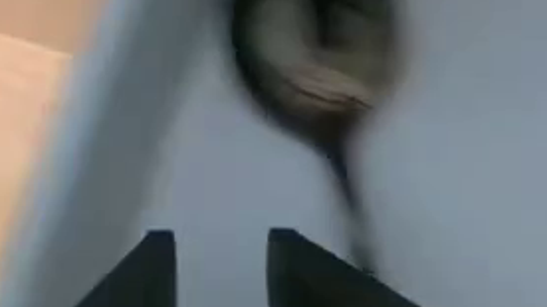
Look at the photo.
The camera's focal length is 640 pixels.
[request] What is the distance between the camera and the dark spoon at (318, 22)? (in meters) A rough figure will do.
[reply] 0.16
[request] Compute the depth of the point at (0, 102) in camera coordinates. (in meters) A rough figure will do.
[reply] 0.16
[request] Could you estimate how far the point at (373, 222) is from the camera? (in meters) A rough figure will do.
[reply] 0.15
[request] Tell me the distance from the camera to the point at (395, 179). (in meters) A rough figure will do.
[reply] 0.15
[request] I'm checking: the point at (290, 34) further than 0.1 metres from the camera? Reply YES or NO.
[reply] YES
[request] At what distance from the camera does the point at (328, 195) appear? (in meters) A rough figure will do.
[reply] 0.15
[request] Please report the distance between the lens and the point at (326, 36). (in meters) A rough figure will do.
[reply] 0.16
